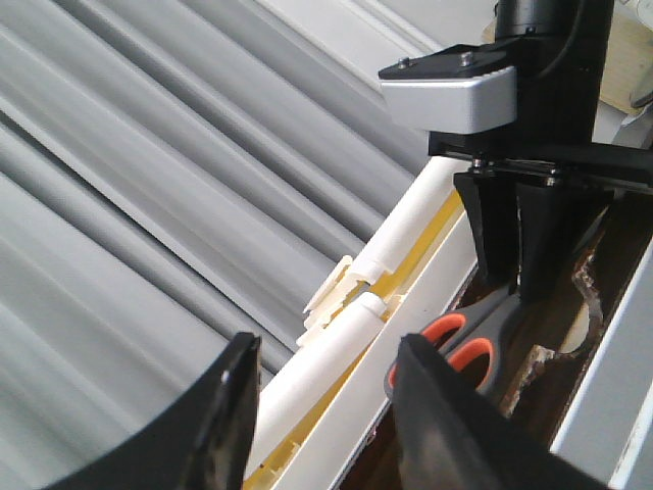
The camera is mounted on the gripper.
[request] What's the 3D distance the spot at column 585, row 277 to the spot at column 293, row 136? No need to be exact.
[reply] 0.85 m
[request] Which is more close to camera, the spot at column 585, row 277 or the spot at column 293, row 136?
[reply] the spot at column 585, row 277
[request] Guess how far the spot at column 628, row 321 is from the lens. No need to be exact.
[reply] 0.23 m
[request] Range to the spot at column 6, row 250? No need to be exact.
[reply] 0.84 m
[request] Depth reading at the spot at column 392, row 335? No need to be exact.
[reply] 0.33 m
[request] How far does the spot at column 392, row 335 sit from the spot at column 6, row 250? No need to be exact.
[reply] 0.77 m
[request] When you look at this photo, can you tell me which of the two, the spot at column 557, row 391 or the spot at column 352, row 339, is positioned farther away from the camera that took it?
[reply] the spot at column 352, row 339
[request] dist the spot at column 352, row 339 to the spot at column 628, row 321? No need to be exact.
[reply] 0.16 m
